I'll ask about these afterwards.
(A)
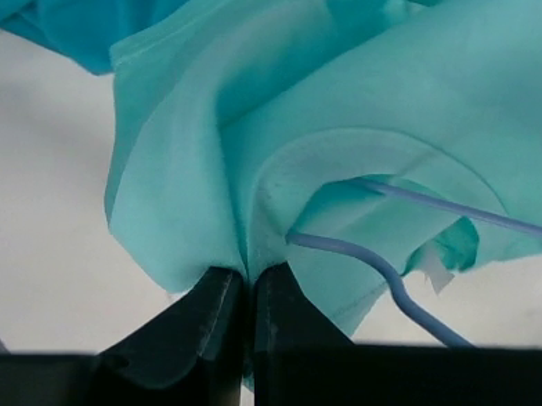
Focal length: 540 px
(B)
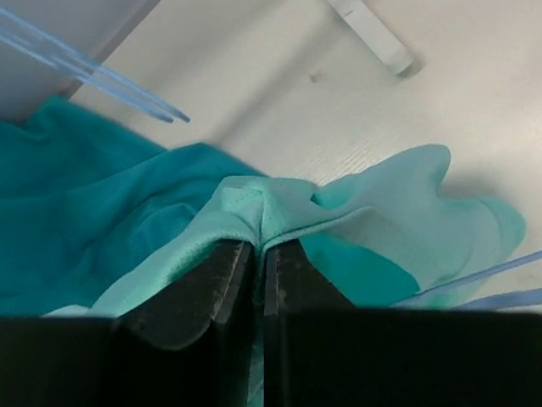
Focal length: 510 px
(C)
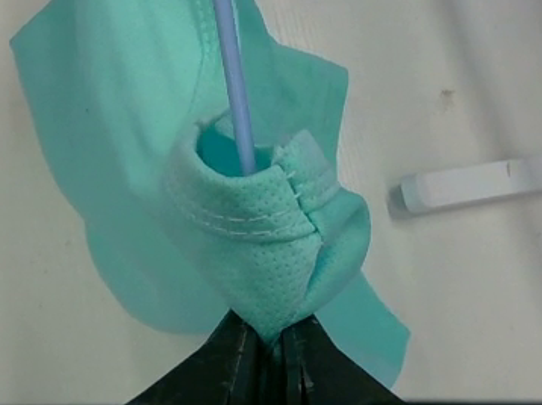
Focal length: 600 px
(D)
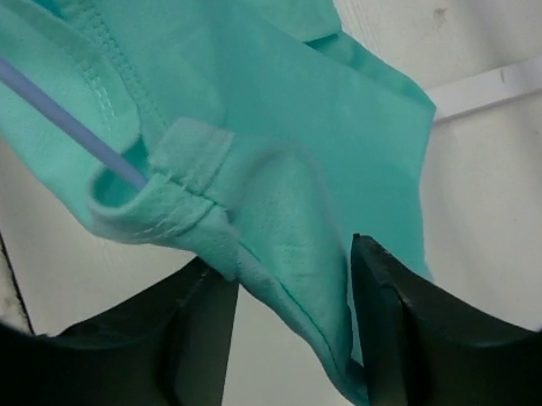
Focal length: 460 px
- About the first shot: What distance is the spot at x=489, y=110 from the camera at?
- 9.1 in
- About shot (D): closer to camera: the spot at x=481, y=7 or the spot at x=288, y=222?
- the spot at x=288, y=222
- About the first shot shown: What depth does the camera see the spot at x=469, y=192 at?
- 9.2 in
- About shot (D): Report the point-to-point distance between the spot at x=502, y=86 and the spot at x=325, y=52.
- 6.4 in
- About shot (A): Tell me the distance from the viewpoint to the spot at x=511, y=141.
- 9.5 in
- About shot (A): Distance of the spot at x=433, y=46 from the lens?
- 8.5 in
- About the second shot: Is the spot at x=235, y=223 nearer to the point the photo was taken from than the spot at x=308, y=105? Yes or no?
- yes
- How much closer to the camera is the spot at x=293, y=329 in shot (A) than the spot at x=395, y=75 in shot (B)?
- 18.8 in
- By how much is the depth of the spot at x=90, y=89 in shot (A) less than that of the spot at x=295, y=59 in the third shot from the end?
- 9.6 in
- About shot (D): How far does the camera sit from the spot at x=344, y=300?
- 5.6 in
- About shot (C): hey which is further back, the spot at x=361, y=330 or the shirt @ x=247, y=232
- the spot at x=361, y=330
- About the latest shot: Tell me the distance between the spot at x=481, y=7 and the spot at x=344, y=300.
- 15.5 in
